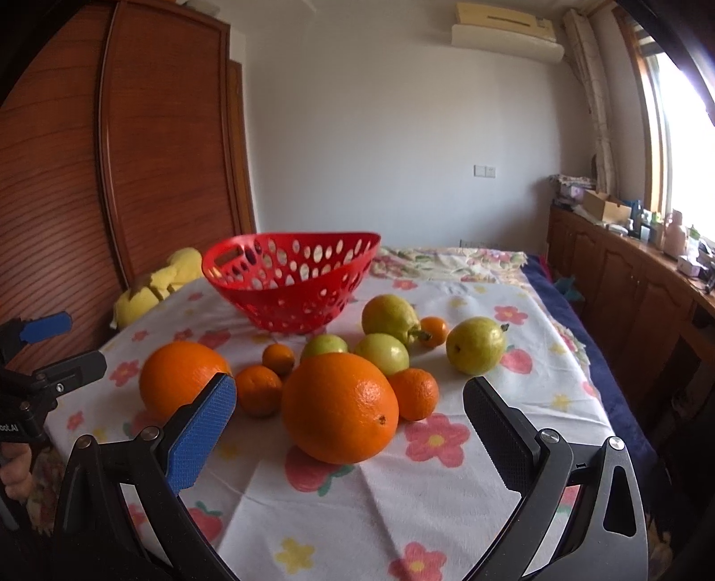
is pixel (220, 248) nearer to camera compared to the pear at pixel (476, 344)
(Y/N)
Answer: N
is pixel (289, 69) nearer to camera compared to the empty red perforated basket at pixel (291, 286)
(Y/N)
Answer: N
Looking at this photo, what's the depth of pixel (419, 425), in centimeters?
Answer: The depth is 20.7 centimeters.
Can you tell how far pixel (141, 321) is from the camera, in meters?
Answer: It's 0.384 meters away.
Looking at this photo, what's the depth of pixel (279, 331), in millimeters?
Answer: About 336 millimeters from the camera.
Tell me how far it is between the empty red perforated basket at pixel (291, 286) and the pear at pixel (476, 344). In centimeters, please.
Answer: Somewhere around 18.4 centimeters.
